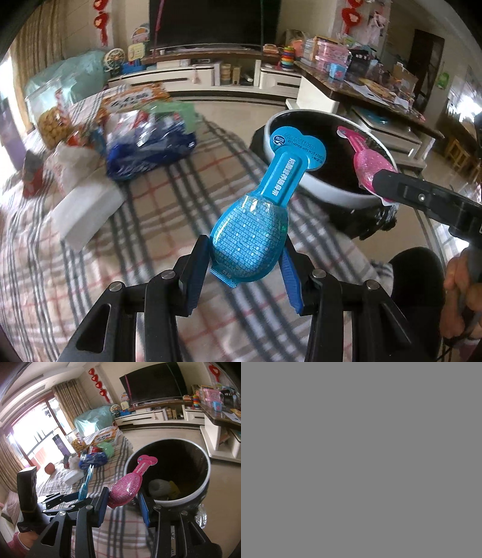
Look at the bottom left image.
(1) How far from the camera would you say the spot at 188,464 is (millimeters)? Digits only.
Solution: 223
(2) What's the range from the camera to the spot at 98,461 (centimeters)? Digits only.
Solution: 28.8
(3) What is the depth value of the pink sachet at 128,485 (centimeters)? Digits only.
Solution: 11.6
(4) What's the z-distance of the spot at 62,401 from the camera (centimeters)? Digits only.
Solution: 170.4
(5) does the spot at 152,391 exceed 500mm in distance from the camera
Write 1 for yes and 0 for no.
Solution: 1
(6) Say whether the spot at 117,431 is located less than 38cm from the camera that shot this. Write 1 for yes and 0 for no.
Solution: 0
